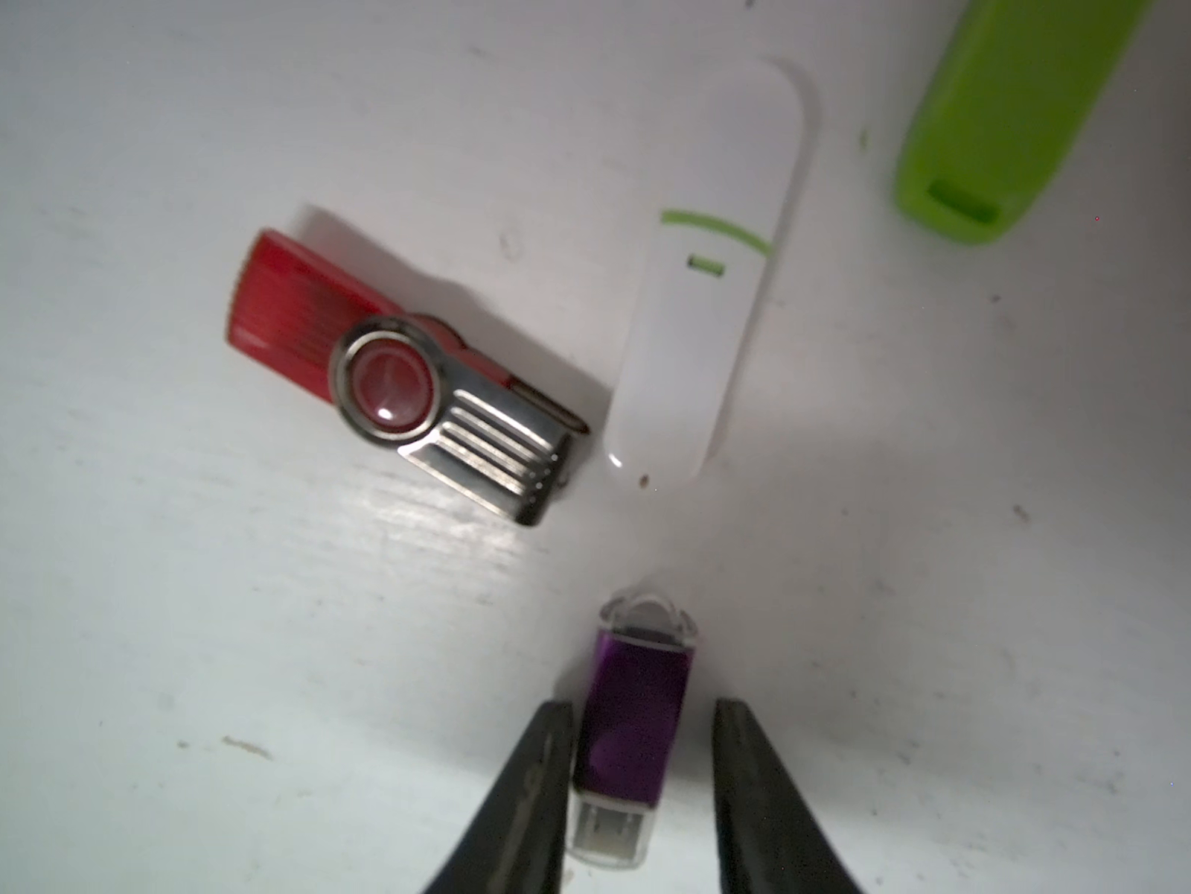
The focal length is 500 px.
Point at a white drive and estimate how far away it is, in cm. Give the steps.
Location: (709, 293)
Edges: (649, 261), (758, 290)
Size in pixels = sqrt((758 - 649)^2 + (290 - 261)^2) = 113 px
True size ≈ 1.7 cm
Distance from the camera = focal length * true size / size in pixels = 500 * 1.7 / 113 = 7.5 cm
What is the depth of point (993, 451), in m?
0.08
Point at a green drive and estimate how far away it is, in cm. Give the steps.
Location: (996, 115)
Edges: (942, 59), (1077, 135)
Size in pixels = sqrt((1077 - 942)^2 + (135 - 59)^2) = 155 px
True size ≈ 2.0 cm
Distance from the camera = focal length * true size / size in pixels = 500 * 2.0 / 155 = 6.5 cm
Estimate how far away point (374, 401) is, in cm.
7.1
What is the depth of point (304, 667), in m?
0.09
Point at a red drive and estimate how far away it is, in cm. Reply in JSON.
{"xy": [391, 372], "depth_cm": 7.0}
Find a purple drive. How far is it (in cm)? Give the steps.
Location: (634, 718)
Edges: (580, 721), (674, 739)
Size in pixels = sqrt((674 - 580)^2 + (739 - 721)^2) = 96 px
True size ≈ 1.7 cm
Distance from the camera = focal length * true size / size in pixels = 500 * 1.7 / 96 = 8.9 cm
